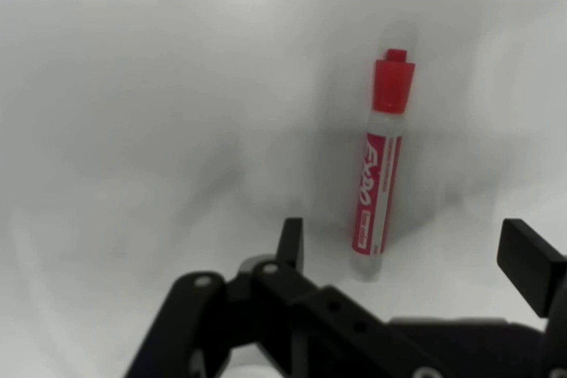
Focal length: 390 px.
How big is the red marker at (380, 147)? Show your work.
Real size ≈ 11.5 cm
Edges: (360, 273), (397, 49)
Size in pixels = √((397 - 360)² + (273 - 49)²) = 227 px
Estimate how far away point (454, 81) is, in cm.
18.7
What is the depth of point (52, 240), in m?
0.18
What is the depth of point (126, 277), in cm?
19.8
